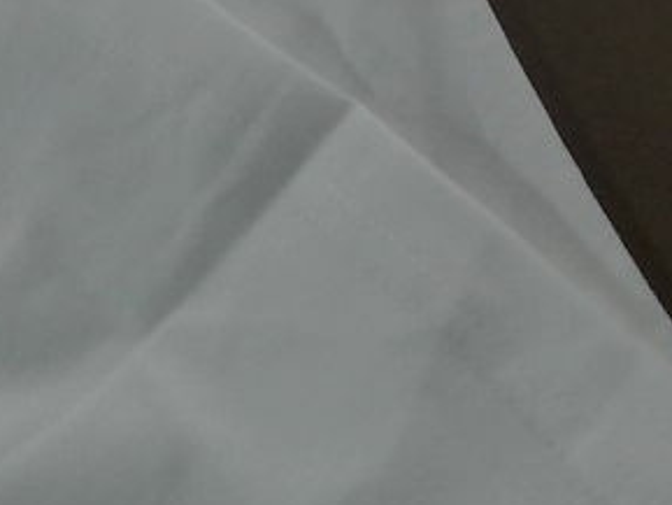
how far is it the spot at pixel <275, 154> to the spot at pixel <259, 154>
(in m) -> 0.003 metres
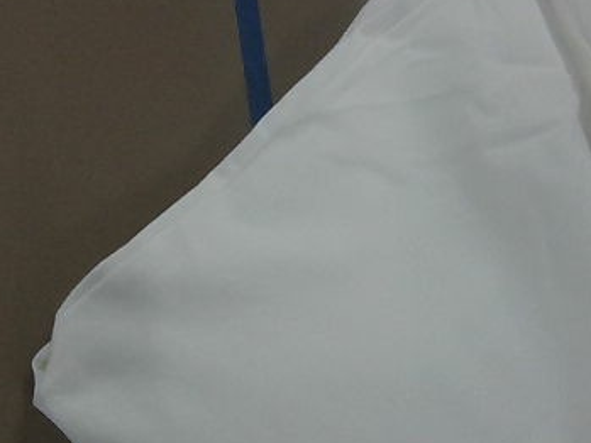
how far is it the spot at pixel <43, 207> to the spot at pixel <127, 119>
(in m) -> 0.050 metres
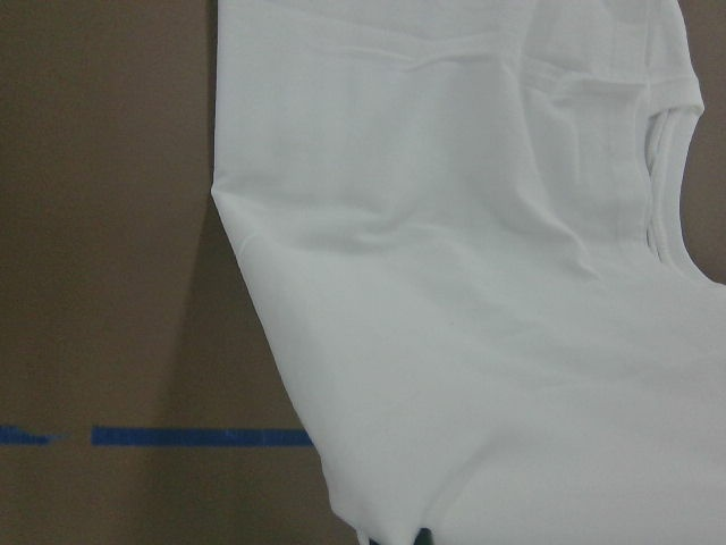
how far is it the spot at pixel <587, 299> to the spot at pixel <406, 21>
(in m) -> 0.224 metres
